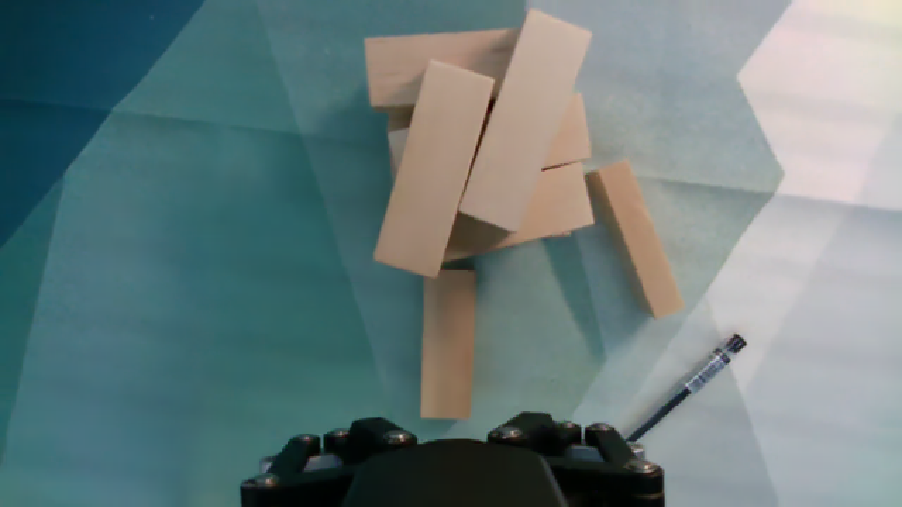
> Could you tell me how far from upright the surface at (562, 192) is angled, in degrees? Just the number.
87
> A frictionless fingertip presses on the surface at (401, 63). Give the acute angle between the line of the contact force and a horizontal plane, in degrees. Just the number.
80
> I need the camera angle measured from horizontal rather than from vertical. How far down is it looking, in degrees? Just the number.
81
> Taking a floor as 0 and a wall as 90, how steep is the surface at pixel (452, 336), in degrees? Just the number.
3
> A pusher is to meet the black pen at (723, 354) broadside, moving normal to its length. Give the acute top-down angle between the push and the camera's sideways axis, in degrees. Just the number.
43
